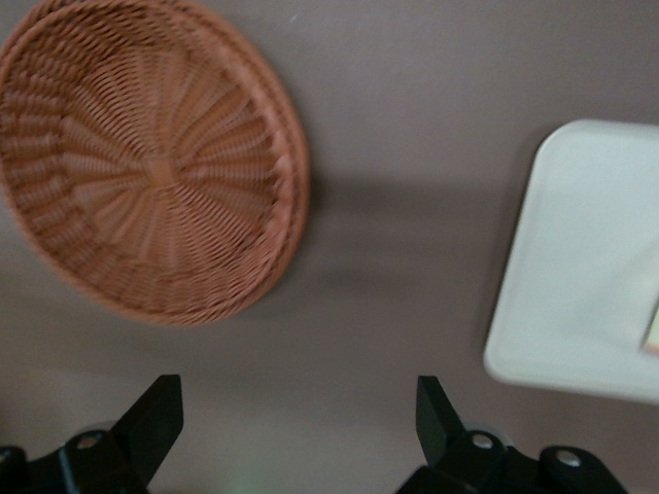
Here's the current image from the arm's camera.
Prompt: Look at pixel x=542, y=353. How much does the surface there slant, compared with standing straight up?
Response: 90°.

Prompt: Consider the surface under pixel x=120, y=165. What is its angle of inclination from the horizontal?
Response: 1°.

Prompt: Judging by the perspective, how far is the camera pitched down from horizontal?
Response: 69°.

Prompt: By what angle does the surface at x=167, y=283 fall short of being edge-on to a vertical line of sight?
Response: 40°.

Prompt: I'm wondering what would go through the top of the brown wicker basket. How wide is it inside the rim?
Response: 27.0cm.

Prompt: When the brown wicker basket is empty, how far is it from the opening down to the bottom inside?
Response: 4.6cm.

